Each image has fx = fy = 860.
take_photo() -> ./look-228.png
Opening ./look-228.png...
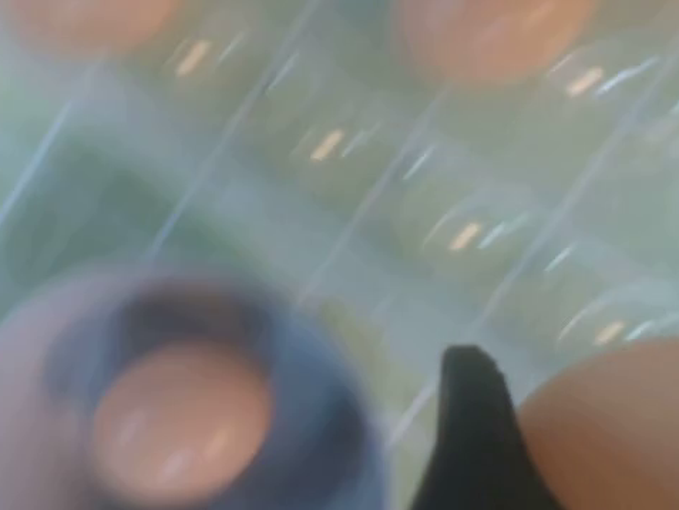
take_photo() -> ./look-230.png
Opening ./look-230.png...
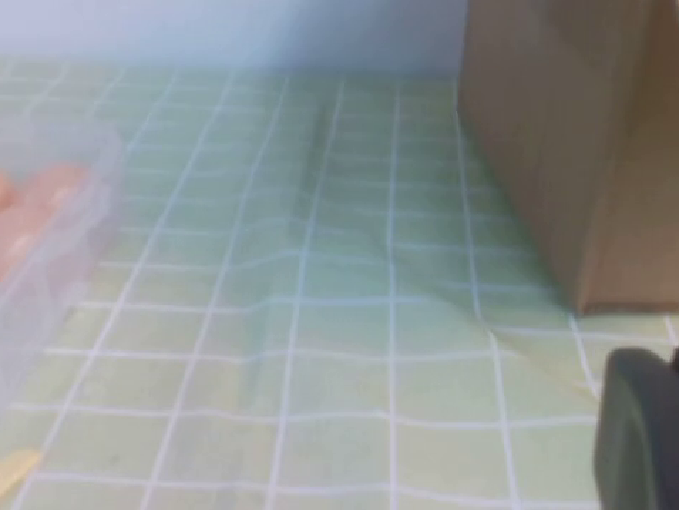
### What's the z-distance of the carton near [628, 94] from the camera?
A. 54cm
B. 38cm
B

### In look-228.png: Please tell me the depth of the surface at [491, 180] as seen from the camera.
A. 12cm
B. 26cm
B

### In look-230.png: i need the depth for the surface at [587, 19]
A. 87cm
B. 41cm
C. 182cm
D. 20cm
B

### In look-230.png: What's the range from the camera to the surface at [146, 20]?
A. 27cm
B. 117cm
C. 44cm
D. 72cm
D

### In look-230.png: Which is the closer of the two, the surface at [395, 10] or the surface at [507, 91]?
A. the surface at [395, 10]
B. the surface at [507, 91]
B

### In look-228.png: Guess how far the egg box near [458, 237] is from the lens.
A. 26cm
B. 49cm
A

